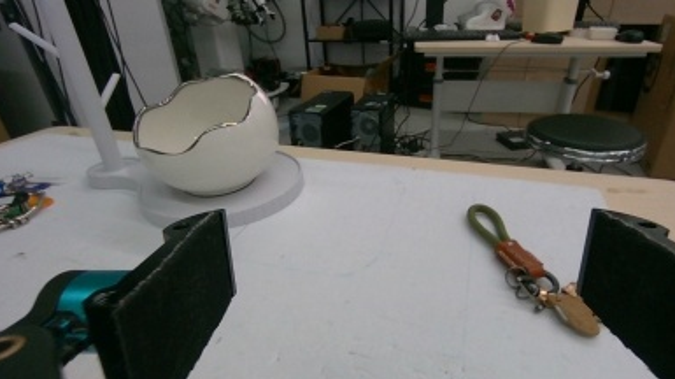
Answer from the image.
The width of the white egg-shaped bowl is 12.4 cm.
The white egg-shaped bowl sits 31.8 cm from the camera.
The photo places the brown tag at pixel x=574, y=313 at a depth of 24.1 cm.
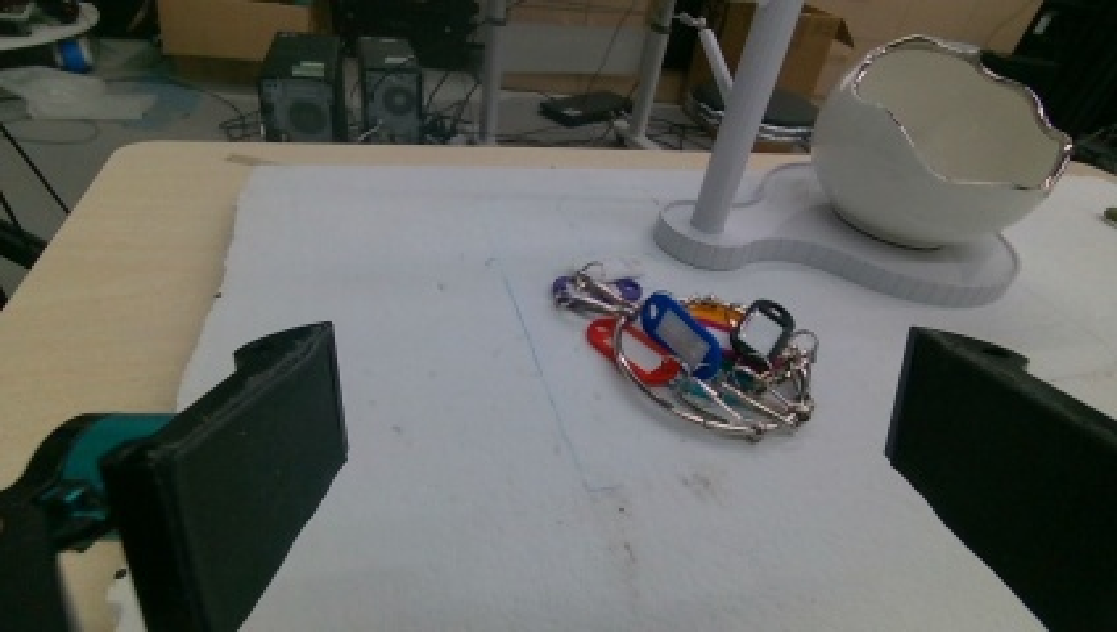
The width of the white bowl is 12.6 cm.
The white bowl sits 38.9 cm from the camera.
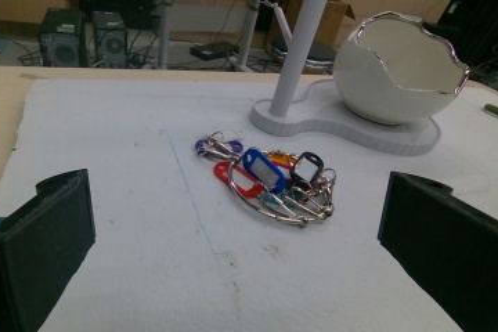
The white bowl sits 38.9 cm from the camera.
